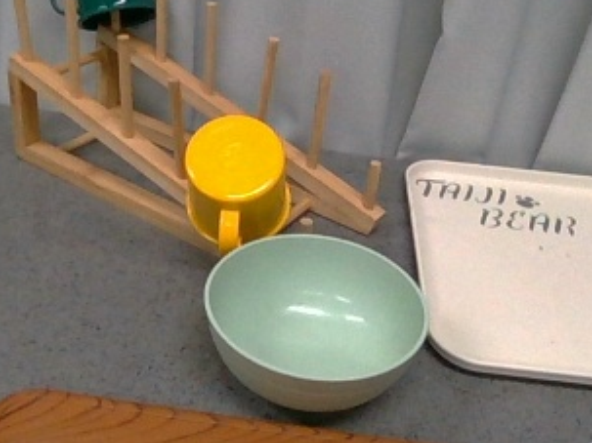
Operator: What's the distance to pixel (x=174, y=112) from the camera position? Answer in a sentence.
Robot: Pixel (x=174, y=112) lies at roughly 0.573m from the camera.
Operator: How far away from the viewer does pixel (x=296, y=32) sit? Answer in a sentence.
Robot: The range from the camera to pixel (x=296, y=32) is 0.712m.
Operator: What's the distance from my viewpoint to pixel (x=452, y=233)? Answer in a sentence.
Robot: The distance from the camera to pixel (x=452, y=233) is 0.670m.
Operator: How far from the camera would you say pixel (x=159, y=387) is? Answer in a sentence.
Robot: The distance from the camera to pixel (x=159, y=387) is 0.483m.
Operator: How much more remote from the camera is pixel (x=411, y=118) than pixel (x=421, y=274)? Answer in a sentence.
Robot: In this image, pixel (x=411, y=118) is behind pixel (x=421, y=274) by roughly 0.153m.
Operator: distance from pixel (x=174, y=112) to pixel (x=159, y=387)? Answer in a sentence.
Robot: The Euclidean distance from pixel (x=174, y=112) to pixel (x=159, y=387) measures 0.205m.
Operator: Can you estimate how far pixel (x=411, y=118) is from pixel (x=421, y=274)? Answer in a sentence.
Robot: The straight-line distance between pixel (x=421, y=274) and pixel (x=411, y=118) is 0.205m.
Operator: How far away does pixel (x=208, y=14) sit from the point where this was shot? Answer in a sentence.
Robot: Measured from the camera, pixel (x=208, y=14) is 0.685m away.
